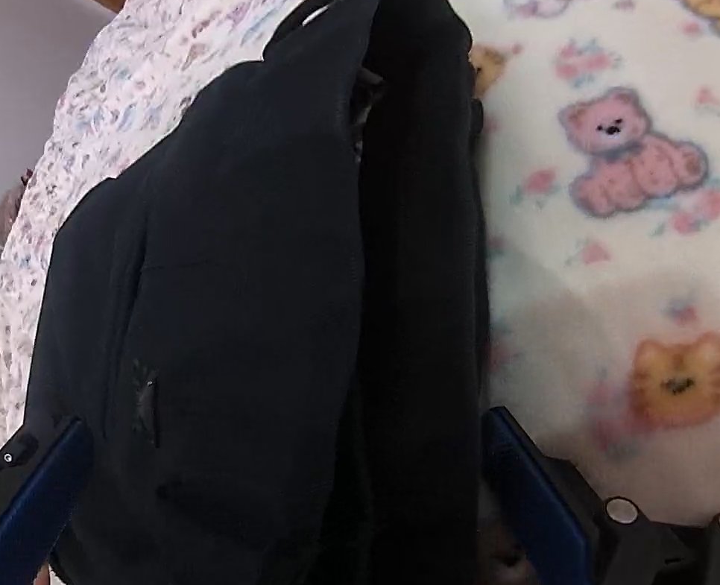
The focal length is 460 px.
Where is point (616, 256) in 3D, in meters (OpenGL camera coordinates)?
(0.059, 0.008, -0.092)

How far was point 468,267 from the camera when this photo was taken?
10.0 centimetres

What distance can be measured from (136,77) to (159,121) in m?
0.228

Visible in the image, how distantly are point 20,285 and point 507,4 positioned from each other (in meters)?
0.742

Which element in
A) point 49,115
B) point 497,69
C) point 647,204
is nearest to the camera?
point 647,204

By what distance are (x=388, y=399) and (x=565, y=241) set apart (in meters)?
0.056

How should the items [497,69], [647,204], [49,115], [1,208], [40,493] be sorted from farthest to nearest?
[49,115] > [1,208] > [497,69] > [647,204] > [40,493]

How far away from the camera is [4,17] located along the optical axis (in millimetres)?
1917

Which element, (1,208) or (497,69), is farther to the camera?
(1,208)

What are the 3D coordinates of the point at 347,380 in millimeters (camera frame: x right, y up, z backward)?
(-2, -17, -86)

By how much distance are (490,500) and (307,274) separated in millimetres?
67

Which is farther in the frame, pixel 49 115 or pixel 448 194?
pixel 49 115

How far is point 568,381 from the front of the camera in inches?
3.57

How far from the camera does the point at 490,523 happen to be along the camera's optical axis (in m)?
0.095

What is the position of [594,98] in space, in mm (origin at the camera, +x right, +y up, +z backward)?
(67, 52, -107)

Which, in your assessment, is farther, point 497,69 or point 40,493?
point 497,69

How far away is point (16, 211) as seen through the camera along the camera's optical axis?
1756 millimetres

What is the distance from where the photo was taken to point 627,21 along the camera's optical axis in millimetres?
104

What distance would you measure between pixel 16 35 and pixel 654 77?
335.6cm

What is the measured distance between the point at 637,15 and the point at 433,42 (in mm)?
68

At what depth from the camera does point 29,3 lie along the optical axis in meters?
2.058

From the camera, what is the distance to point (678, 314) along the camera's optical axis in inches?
3.07

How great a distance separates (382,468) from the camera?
0.301ft
